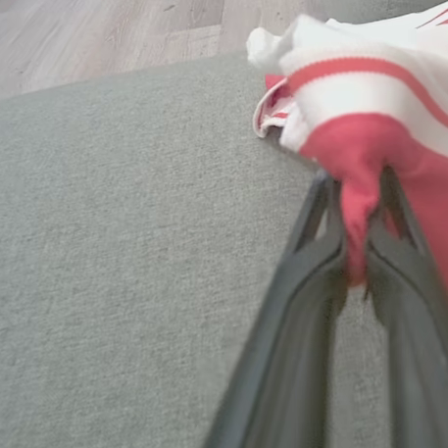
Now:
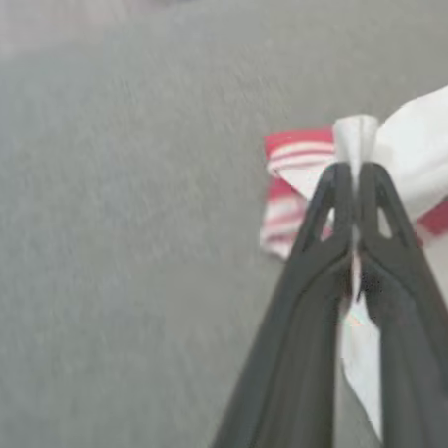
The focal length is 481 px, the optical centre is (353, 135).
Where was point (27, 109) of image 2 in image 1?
[201, 84]
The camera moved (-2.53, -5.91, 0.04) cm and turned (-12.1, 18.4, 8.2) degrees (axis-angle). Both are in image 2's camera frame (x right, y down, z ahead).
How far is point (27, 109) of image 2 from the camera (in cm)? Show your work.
Match in image 1: (201, 84)
Lens distortion: too large to triangulate
Depth ≈ 25.5 cm
